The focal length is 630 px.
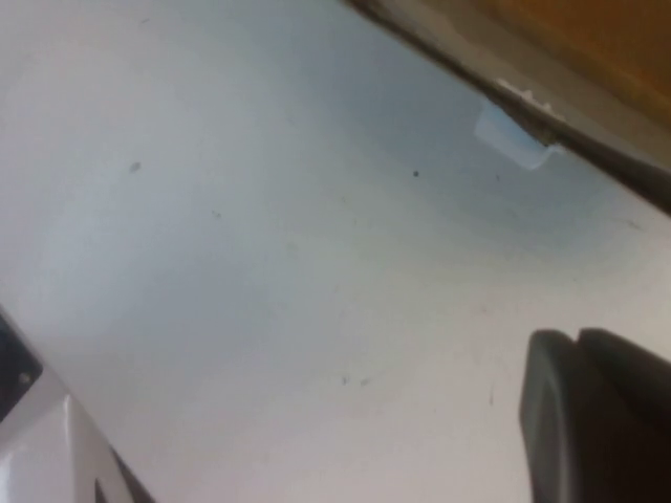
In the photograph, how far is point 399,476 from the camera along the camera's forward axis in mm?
338

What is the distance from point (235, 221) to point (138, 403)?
12.9 centimetres

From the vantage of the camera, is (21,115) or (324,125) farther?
(21,115)

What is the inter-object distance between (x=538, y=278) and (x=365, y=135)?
13.9 centimetres

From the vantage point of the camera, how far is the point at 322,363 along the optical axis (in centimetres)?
36.8

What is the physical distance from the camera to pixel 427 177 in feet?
1.25

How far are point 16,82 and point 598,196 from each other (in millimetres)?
438

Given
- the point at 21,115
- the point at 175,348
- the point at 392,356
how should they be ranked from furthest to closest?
1. the point at 21,115
2. the point at 175,348
3. the point at 392,356

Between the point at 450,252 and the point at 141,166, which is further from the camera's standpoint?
the point at 141,166

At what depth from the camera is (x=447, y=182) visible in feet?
1.24

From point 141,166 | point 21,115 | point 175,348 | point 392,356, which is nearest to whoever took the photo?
point 392,356

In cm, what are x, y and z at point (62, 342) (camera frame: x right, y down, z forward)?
(-17.5, 5.1, 42.4)

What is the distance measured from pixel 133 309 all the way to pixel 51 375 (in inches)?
2.70

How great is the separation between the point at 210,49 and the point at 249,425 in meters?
0.27

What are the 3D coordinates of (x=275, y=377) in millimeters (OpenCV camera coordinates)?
(-30, 67, 374)

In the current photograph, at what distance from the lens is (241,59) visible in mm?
447

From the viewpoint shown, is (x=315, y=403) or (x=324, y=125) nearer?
(x=315, y=403)

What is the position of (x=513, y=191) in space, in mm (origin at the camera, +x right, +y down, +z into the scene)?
(107, -42, 363)

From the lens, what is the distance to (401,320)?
36.2 centimetres

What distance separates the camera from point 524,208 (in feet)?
1.18

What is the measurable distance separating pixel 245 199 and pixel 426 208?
11.9cm

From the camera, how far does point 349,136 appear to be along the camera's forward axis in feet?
1.33

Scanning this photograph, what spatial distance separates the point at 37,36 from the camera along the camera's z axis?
1.688 ft
